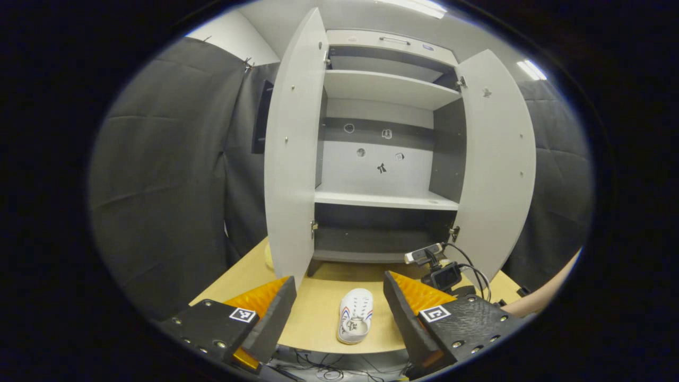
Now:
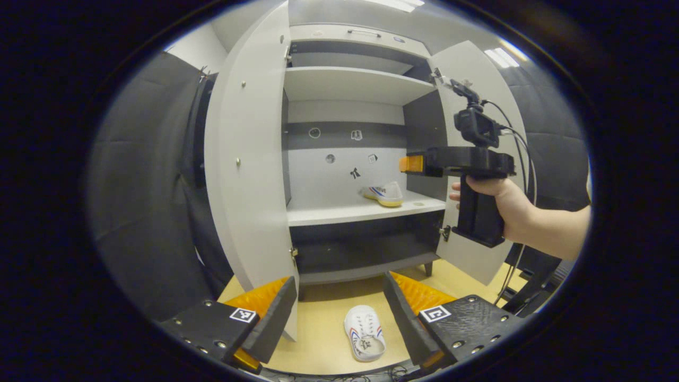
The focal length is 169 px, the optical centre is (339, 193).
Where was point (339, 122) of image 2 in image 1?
[372, 120]
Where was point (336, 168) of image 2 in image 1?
[365, 161]
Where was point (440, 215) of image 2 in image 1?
[452, 216]
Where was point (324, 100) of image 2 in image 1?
[361, 99]
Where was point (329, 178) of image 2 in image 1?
[357, 169]
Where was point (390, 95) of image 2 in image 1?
[420, 100]
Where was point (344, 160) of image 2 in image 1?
[373, 155]
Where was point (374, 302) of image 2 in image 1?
[374, 288]
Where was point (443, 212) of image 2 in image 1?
[455, 213]
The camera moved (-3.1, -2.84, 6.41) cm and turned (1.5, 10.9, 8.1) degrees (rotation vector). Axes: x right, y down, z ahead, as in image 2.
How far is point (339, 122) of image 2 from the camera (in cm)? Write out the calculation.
Match in image 1: (372, 120)
Lens distortion: too large to triangulate
Estimated depth ≈ 54.4 cm
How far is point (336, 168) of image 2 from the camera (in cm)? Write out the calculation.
Match in image 1: (365, 161)
Lens distortion: small
With the camera's turn undone = (365, 161) rotated by (-1.5, -10.9, -8.1) degrees = (328, 165)
Disparity in x = 328 - 336 = -8 px, too small to triangulate
Estimated depth ≈ 57.7 cm
